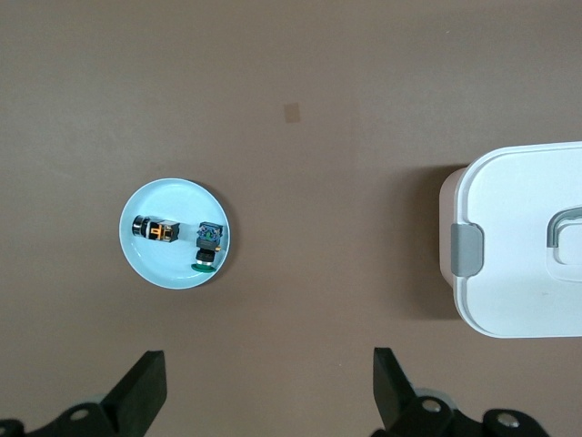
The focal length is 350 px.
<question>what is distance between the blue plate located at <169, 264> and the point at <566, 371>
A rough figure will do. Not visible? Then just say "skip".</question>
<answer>about 70 cm</answer>
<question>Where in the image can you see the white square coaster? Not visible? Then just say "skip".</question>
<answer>skip</answer>
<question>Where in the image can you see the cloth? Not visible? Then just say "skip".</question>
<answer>skip</answer>
